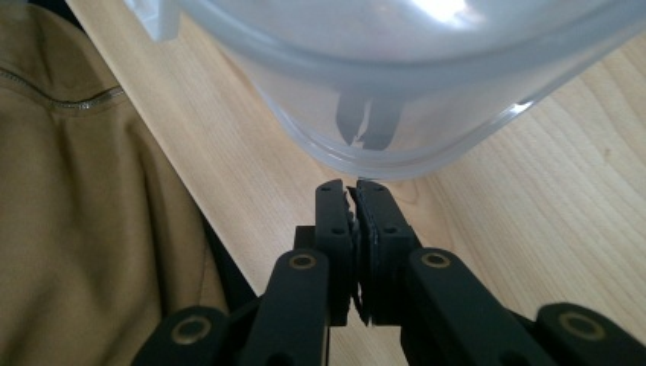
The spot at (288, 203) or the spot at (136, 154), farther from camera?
the spot at (136, 154)
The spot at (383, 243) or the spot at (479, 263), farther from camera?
the spot at (479, 263)
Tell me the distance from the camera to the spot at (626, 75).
approximately 18.2 centimetres
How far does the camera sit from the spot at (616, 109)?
approximately 18.3 centimetres
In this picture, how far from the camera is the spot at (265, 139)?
approximately 21.3 centimetres
